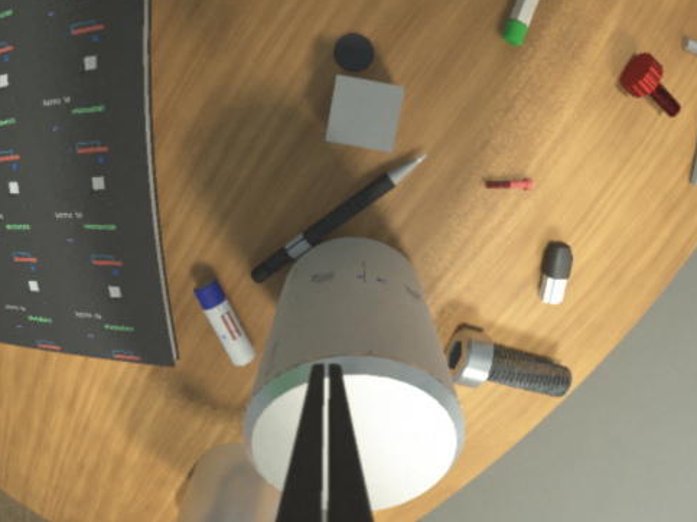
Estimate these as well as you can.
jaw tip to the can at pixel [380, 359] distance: 0.023 m
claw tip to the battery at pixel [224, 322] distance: 0.134 m
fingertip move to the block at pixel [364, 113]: 0.015 m to the right, then 0.059 m up, then 0.092 m forward
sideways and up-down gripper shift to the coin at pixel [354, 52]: 0.012 m to the right, then 0.088 m up
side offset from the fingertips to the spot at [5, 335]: 0.228 m to the left
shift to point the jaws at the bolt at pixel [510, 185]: 0.089 m to the right, then 0.028 m up
